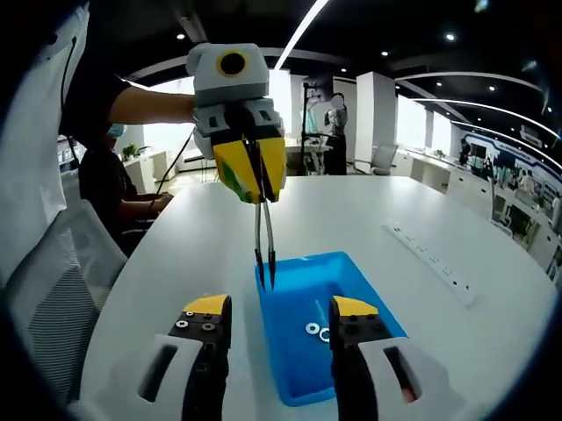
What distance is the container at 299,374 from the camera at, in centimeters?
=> Around 13.4 centimetres.
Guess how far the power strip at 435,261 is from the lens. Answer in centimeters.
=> The depth is 26.8 centimetres.
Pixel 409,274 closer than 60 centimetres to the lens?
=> yep
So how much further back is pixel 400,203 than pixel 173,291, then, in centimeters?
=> The gap is 31.1 centimetres.
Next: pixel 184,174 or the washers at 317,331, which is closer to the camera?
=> The washers at 317,331 is closest.
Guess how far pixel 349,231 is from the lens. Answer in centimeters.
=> Depth: 38.4 centimetres.
